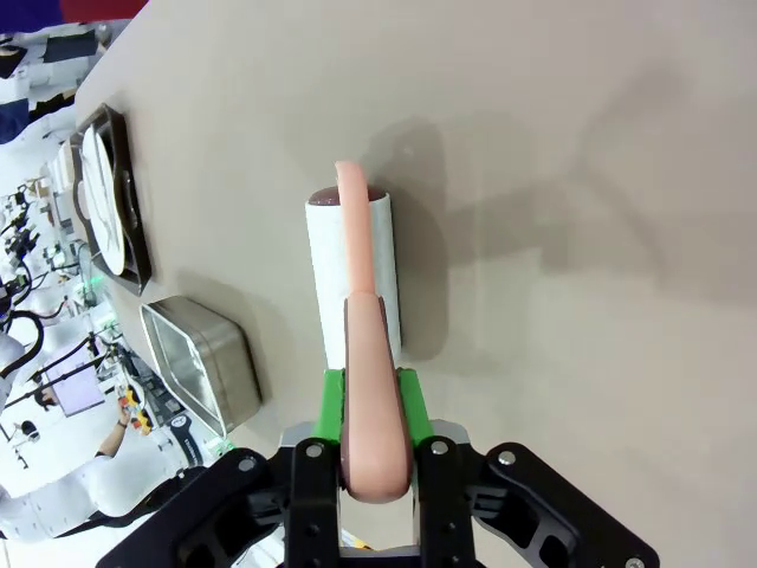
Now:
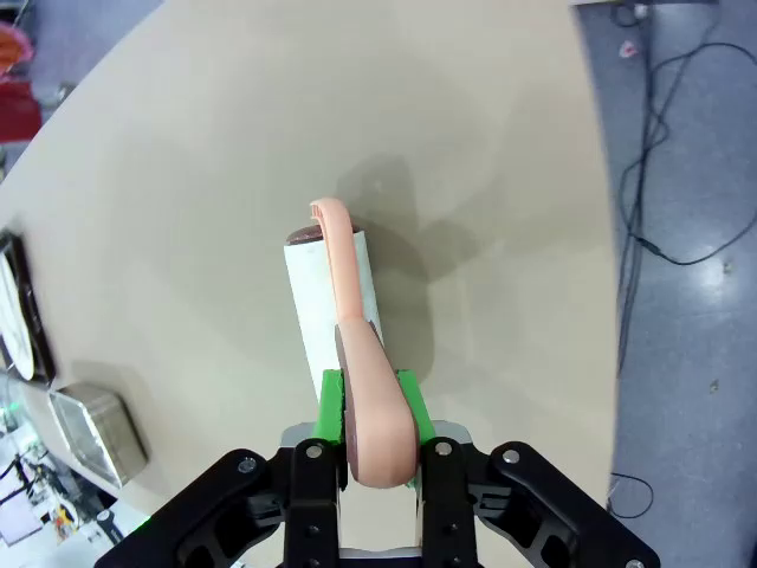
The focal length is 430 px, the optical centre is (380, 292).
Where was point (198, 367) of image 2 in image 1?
hidden
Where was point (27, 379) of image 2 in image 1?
[116, 273]
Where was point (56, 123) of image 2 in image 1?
out of view
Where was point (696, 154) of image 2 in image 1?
out of view
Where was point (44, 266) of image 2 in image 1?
[152, 153]
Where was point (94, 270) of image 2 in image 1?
[227, 169]
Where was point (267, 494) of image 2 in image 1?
on the gripper
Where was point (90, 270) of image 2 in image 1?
[221, 168]
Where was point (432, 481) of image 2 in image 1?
on the gripper
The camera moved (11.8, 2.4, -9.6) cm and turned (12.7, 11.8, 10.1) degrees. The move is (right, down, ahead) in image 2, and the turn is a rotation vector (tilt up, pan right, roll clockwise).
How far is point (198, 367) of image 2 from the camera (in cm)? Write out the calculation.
In image 1: hidden, so can't triangulate
Depth ≈ 36.0 cm
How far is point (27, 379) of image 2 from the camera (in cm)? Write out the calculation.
In image 1: (116, 273)
Lens distortion: too large to triangulate
Depth ≈ 63.1 cm
